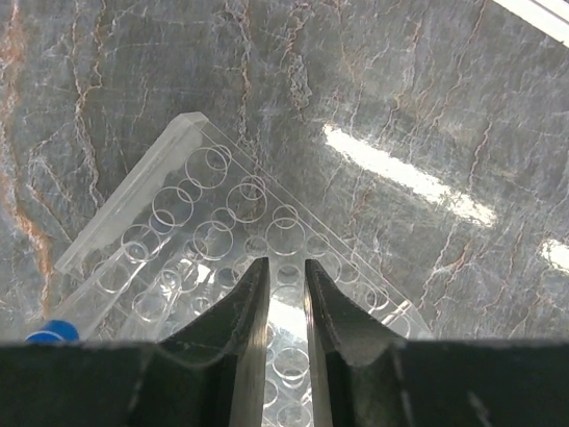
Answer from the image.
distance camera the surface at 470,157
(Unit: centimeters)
The range from the camera to the surface at 470,157 is 17.6 cm.

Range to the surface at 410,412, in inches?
The surface at 410,412 lies at roughly 1.3 in from the camera.

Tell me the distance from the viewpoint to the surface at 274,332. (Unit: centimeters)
Looking through the camera, the surface at 274,332 is about 19.7 cm away.

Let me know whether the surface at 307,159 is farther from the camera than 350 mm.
No

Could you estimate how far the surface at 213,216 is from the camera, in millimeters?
The surface at 213,216 sits 183 mm from the camera.

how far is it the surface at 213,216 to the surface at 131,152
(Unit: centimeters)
Straight-line distance, the surface at 213,216 to the surface at 131,152: 4.4 cm.

